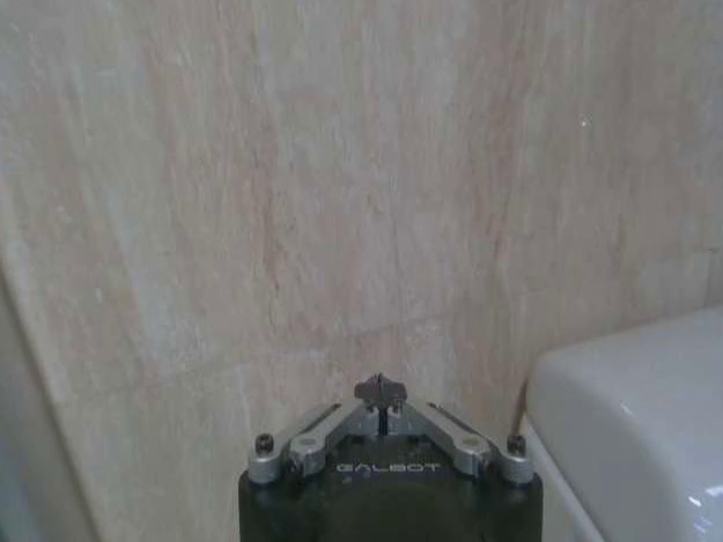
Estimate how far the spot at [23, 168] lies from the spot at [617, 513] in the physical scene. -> 16.0 in
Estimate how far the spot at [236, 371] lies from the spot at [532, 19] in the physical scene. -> 11.9 in
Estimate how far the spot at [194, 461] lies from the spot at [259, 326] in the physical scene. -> 4.4 in
